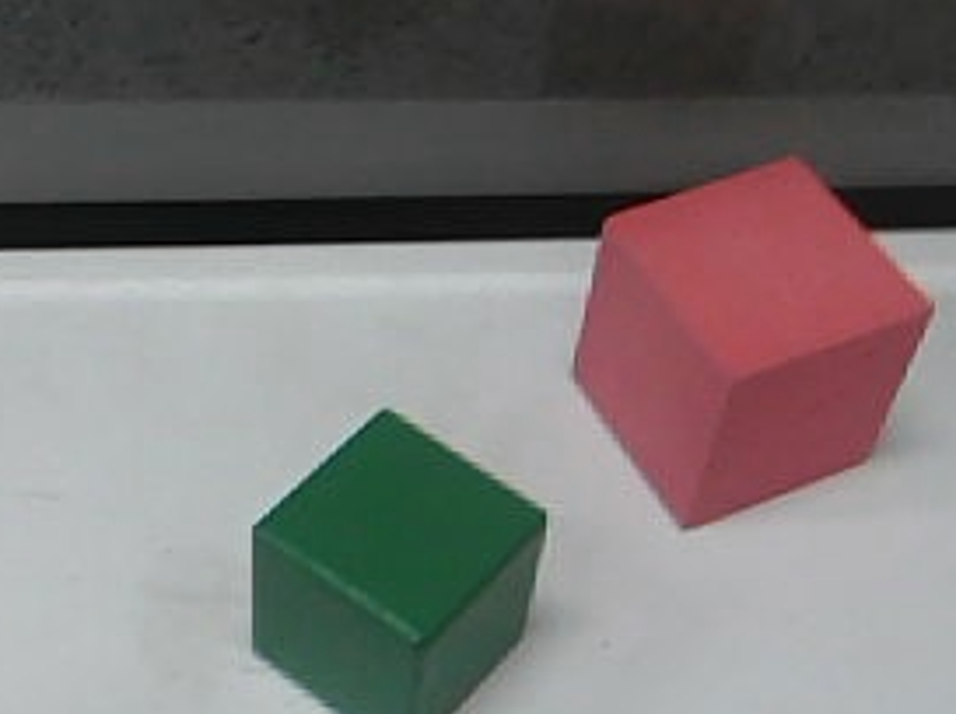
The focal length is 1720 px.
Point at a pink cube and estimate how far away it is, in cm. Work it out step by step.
Pixel: (754, 327)
Edge pixels: (591, 395), (901, 275)
Apparent span = sqrt((901 - 591)^2 + (395 - 275)^2) = 332 px
True span ≈ 8.5 cm
Depth = focal length * true span / apparent span = 1720 * 8.5 / 332 = 44.0 cm
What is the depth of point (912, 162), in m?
0.493
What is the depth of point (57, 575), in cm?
42.2
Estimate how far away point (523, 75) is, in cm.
45.4
